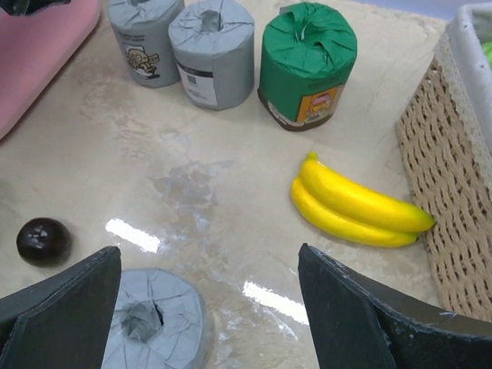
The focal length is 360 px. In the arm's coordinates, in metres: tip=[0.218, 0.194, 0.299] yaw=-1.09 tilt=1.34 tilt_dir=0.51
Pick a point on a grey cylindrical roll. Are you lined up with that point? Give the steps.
Grey cylindrical roll: pixel (210, 34)
Where the gripper would land if lowered straight down: (242, 336)
Gap right in the picture ≈ -0.021 m
Gap up in the picture ≈ 0.340 m
Picture right, in the arm's axes = (cos(yaw), sin(yaw)) = (cos(-1.09), sin(-1.09)) = (0.462, -0.887)
Picture up, in the arm's axes = (-sin(yaw), cos(yaw)) = (0.887, 0.462)
Move = gap right * picture right + gap up * picture up = -0.021 * (0.462, -0.887) + 0.340 * (0.887, 0.462) = (0.292, 0.176) m
New position = tip + move = (0.218, 0.194) + (0.292, 0.176) = (0.510, 0.370) m
Length of the move = sqrt(0.292^2 + 0.176^2) = 0.341 m
Lined up (within 0.02 m)? 0.341 >= 0.02, so no
